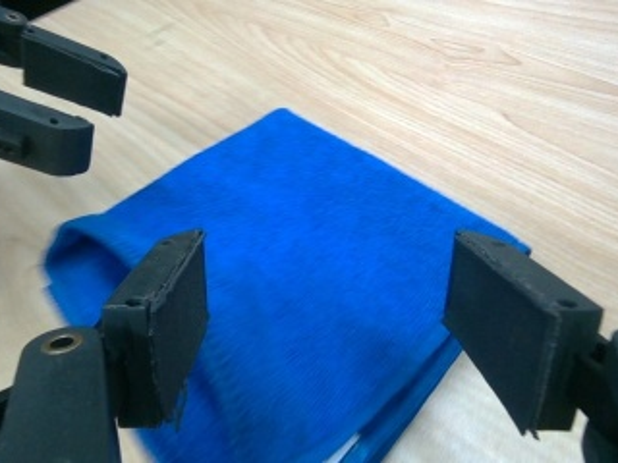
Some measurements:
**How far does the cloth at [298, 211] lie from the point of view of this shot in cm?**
About 18 centimeters.

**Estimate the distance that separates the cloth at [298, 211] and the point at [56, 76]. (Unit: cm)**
About 12 centimeters.

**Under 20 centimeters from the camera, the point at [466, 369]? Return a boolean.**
True

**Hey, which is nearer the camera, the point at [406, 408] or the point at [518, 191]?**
The point at [406, 408].

